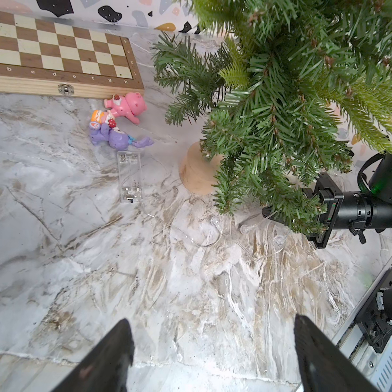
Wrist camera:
Aiming the tool tip at the purple toy at column 115, row 136 without moving forward requires 152 millimetres left and 24 millimetres up.
The fingertips would draw even with the chessboard at column 41, row 47 after a forward move of 337 millimetres.
With the gripper as reference, the pink toy at column 128, row 107 sits to the left.
To line the gripper up with the chessboard at column 41, row 47, it needs to move 264 millimetres left.
Projected onto the approach axis, the distance from the fingertips to the purple toy at column 115, row 136 comes to 280 millimetres.
Along the tool axis, the pink toy at column 128, row 107 sits beyond the tool tip by 340 millimetres.
